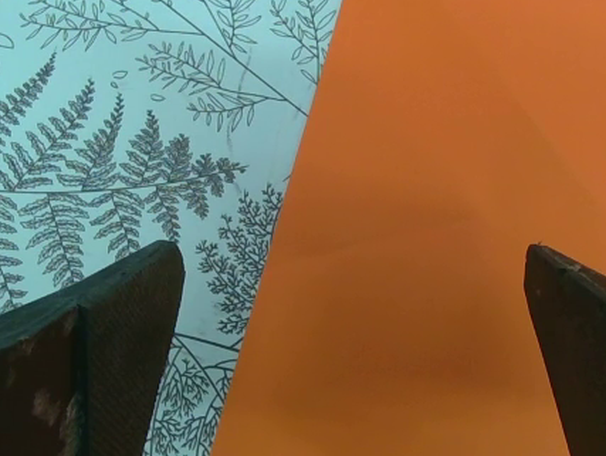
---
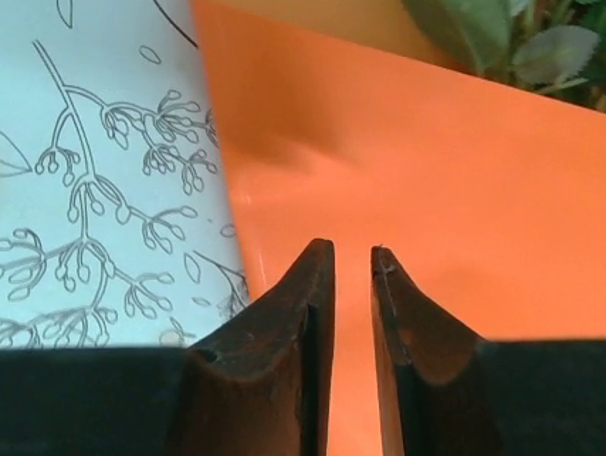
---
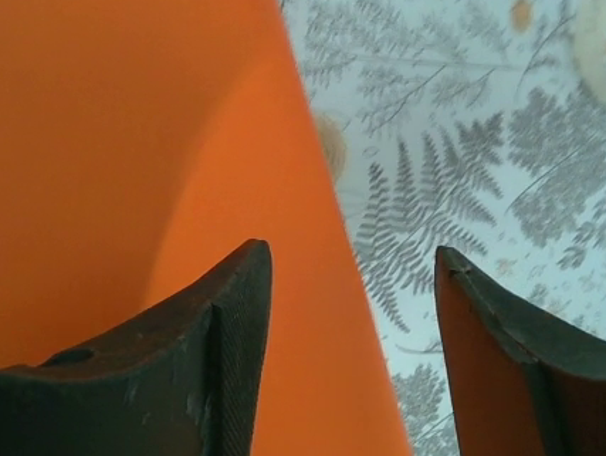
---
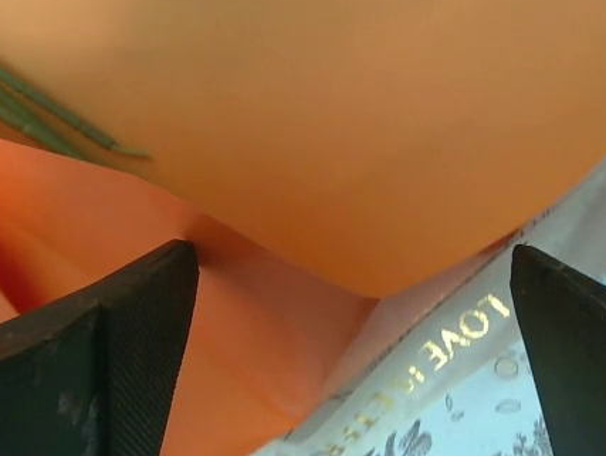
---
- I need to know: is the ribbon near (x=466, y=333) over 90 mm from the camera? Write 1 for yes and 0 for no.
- 1
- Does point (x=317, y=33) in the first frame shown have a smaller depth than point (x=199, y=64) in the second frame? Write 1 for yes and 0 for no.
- 0
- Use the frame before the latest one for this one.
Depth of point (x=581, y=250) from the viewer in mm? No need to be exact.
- 391 mm.
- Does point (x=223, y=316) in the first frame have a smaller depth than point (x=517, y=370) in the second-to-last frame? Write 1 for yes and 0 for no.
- 0
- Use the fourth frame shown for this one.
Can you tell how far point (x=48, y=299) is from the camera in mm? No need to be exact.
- 198 mm.
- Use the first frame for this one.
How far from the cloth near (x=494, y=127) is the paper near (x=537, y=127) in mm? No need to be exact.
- 14 mm.
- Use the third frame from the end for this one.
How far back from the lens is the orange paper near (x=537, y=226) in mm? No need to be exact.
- 173 mm.
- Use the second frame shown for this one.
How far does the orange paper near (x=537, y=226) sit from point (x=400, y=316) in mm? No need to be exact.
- 101 mm.
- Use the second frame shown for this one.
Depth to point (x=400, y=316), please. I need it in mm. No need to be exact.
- 93 mm.
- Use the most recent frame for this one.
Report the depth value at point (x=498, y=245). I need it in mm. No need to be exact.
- 170 mm.
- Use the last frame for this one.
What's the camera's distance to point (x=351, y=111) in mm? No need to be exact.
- 174 mm.
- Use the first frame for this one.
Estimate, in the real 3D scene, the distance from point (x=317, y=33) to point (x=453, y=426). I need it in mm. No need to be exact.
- 137 mm.
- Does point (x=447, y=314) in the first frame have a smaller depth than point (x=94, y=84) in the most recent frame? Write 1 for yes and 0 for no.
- 1
